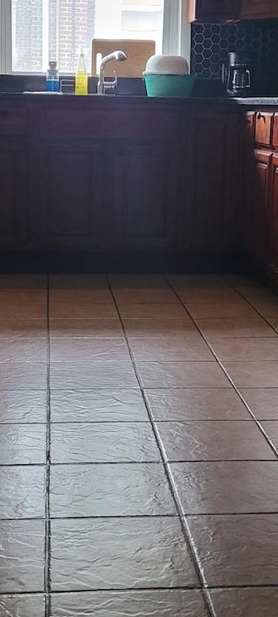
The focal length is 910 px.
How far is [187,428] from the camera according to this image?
2.42 metres

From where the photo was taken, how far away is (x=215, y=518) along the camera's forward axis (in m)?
1.91

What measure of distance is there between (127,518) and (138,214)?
8.71 feet

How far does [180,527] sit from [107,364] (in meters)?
1.14

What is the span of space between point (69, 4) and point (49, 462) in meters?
3.46

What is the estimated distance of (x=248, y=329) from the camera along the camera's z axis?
345cm

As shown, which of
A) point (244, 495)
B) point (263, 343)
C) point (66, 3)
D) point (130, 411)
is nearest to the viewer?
point (244, 495)

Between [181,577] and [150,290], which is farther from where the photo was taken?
[150,290]

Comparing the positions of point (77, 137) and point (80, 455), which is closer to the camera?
point (80, 455)

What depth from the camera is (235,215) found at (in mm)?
4444

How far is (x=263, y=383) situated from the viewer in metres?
2.81

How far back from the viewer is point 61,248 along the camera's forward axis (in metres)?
4.39

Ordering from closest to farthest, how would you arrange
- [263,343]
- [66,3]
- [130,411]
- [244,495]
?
[244,495], [130,411], [263,343], [66,3]

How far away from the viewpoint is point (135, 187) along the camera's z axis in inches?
172

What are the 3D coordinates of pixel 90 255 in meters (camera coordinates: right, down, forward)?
(-0.24, -0.26, 4.49)

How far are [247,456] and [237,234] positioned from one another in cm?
235

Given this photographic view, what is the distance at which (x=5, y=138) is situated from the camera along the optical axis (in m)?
4.25

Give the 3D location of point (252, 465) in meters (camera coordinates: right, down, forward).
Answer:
(0.27, 0.37, 2.18)

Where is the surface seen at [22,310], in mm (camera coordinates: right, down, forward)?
(-474, 6, 3694)

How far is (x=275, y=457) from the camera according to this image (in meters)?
2.23

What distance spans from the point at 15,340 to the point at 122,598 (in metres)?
1.73

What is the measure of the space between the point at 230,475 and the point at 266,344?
3.88 ft
